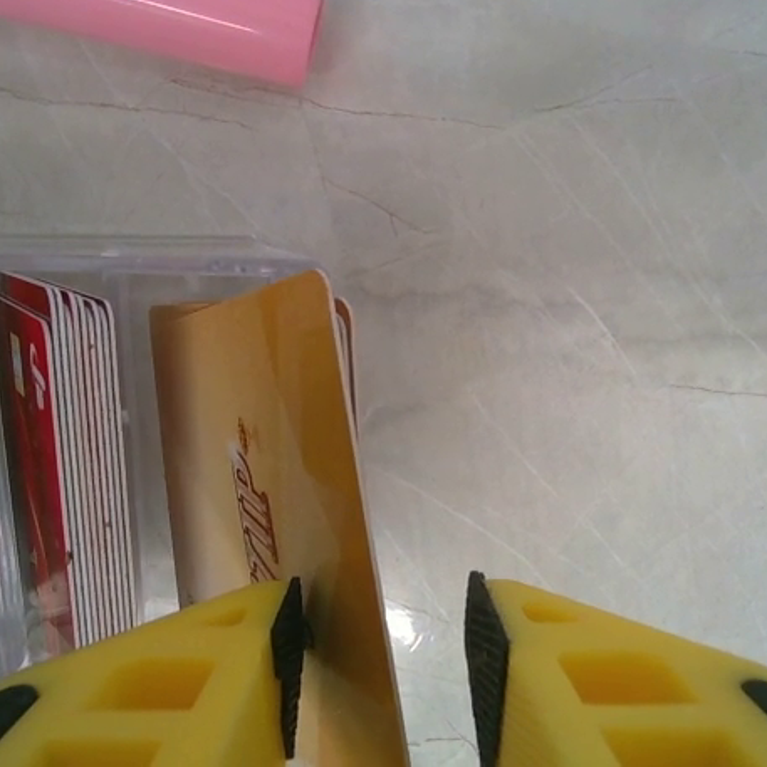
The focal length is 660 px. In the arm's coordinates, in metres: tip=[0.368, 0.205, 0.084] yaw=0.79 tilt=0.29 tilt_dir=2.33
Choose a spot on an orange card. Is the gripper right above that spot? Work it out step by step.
Orange card: at (257, 450)
Where the gripper would land: (385, 615)
Offset right in the picture ≈ -0.020 m
Offset up in the picture ≈ 0.018 m
Picture right, in the arm's axes = (cos(yaw), sin(yaw)) = (cos(0.79), sin(0.79)) = (0.704, 0.710)
Picture up, in the arm's axes = (-sin(yaw), cos(yaw)) = (-0.710, 0.704)
Move = offset right * picture right + offset up * picture up = -0.020 * (0.704, 0.710) + 0.018 * (-0.710, 0.704) = (-0.027, -0.002) m
Goal = tip + move = (0.368, 0.205) + (-0.027, -0.002) = (0.341, 0.203) m
Length of the move = sqrt((-0.027)^2 + (-0.002)^2) = 0.027 m
Lined up (within 0.02 m)? 0.027 >= 0.02, so no
